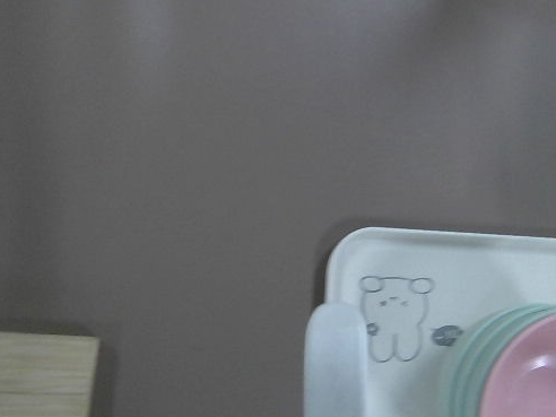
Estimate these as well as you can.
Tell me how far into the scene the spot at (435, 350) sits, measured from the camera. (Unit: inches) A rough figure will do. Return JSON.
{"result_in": 16}

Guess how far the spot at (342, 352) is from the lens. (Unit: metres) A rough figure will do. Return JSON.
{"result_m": 0.14}

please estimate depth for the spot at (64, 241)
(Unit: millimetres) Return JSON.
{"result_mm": 359}

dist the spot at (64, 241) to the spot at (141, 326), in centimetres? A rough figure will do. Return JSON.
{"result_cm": 8}

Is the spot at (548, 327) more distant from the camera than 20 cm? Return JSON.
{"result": true}

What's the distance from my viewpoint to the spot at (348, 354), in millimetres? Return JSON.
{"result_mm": 141}

